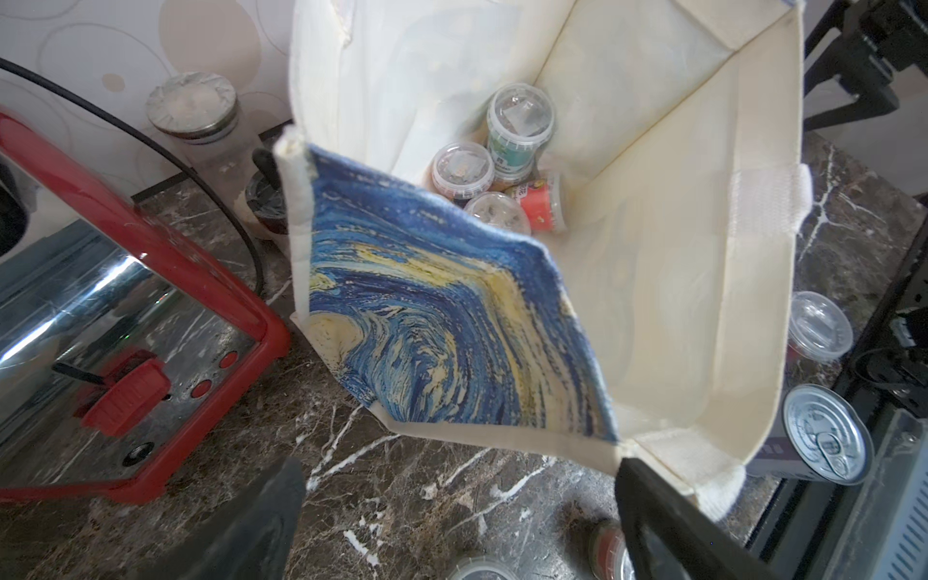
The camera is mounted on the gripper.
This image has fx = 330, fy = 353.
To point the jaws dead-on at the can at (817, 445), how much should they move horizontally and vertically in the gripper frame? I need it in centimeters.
right: 30.2 cm and down: 14.7 cm

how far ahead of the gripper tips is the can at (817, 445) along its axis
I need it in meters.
roughly 0.125 m

